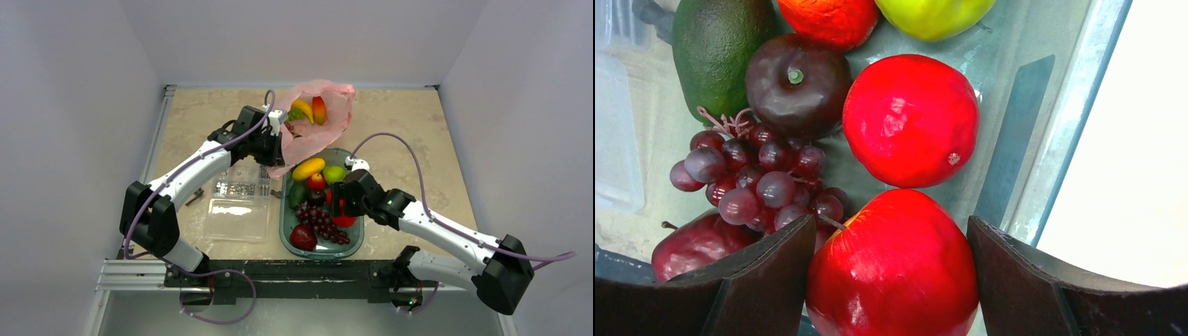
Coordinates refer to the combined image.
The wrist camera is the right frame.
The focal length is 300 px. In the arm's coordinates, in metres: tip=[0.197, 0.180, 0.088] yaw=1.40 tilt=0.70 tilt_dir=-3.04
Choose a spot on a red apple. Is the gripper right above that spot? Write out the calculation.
Red apple: at (895, 273)
Going straight down, the gripper lands at: (893, 225)
Error right in the image ≈ 0.011 m
Error up in the image ≈ -0.003 m
Image right, in the arm's axes = (cos(yaw), sin(yaw)) = (cos(1.40), sin(1.40)) = (0.170, 0.985)
Image up, in the arm's axes = (-sin(yaw), cos(yaw)) = (-0.985, 0.170)
Move = error right × image right + error up × image up = 0.011 × (0.170, 0.985) + (-0.003) × (-0.985, 0.170) = (0.005, 0.010) m
Target = tip + move = (0.197, 0.180) + (0.005, 0.010) = (0.202, 0.190) m
Distance to move = √(0.005² + 0.010²) = 0.011 m
Lined up (within 0.02 m)? 0.011 < 0.02, so yes
